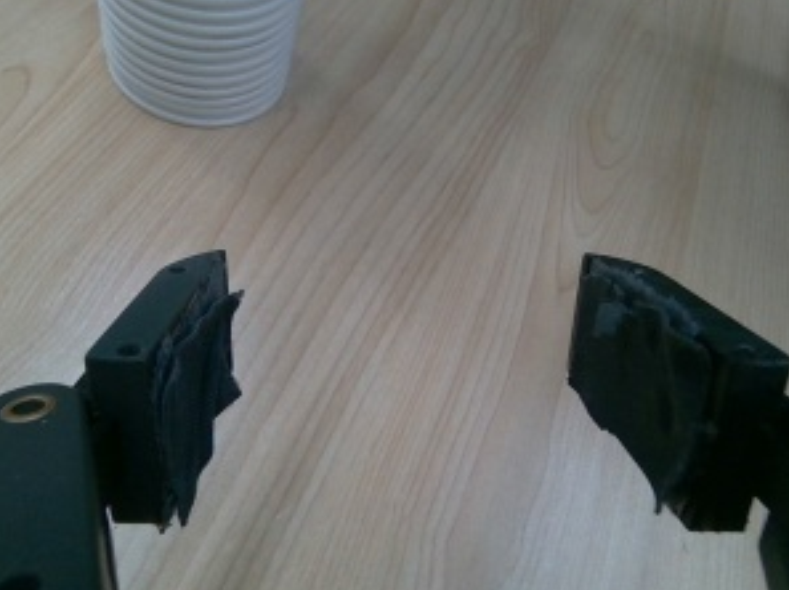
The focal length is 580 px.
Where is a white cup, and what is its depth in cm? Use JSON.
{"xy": [197, 22], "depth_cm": 18.4}
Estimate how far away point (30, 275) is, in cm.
18.0
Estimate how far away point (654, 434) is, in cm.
8.7
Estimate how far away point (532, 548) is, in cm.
17.3
